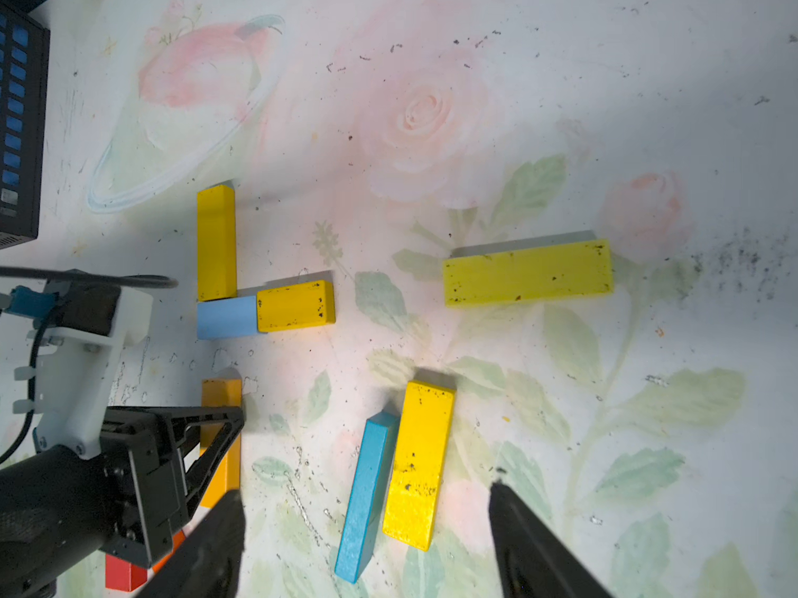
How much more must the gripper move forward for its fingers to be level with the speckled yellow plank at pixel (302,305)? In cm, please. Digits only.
16.7
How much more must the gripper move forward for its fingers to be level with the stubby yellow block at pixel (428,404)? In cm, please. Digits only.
10.7
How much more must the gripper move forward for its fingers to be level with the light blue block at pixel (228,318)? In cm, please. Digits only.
18.3
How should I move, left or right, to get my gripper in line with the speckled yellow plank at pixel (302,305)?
left
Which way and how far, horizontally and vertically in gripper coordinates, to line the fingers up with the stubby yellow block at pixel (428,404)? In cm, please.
4.4 to the right; 6.7 down
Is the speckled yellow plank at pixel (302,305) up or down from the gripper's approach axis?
down
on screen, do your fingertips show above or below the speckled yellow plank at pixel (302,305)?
below
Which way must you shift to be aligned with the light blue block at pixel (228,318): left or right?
left
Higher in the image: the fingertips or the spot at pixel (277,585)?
the fingertips
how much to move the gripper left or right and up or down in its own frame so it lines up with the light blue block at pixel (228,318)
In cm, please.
10.3 to the left; 5.5 down
